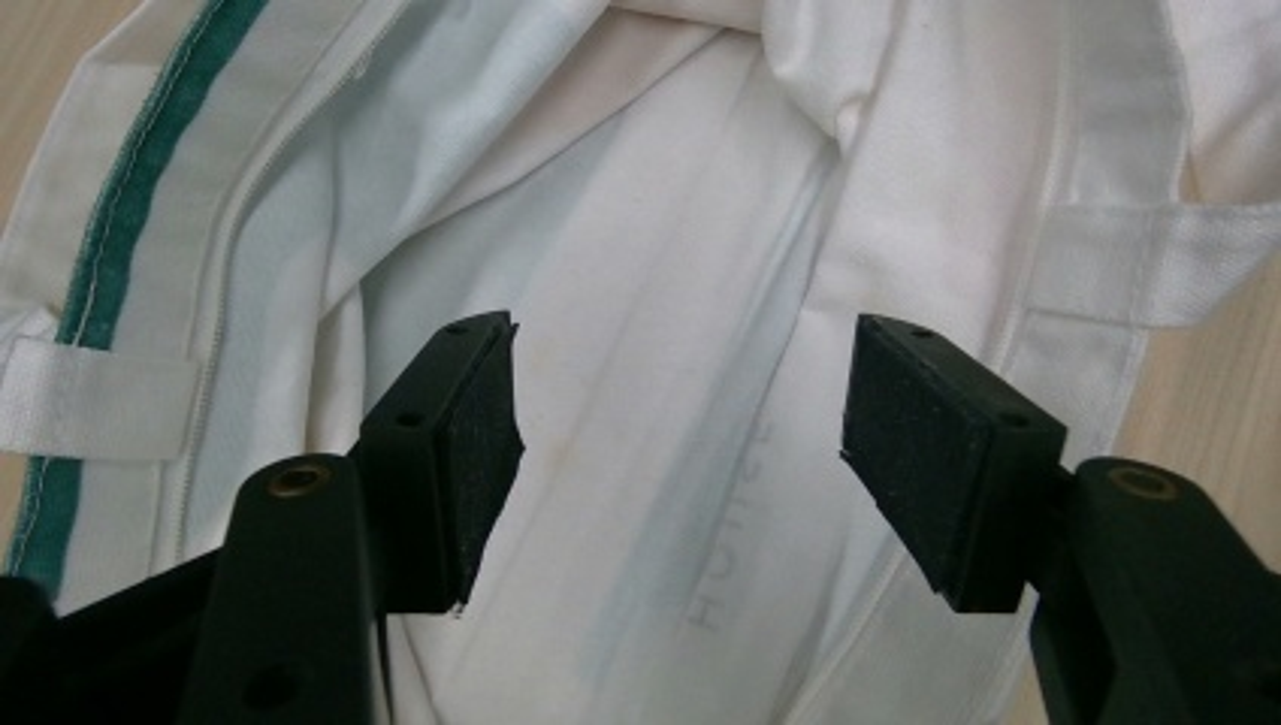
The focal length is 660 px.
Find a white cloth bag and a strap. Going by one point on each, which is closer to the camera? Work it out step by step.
White cloth bag: pixel (696, 176), depth ≈ 20.6 cm
Strap: pixel (95, 403), depth ≈ 14.1 cm
Comparison: 14.1 < 20.6
Closer: strap
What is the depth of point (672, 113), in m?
0.213
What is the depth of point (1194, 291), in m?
0.120
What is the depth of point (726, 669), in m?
0.148
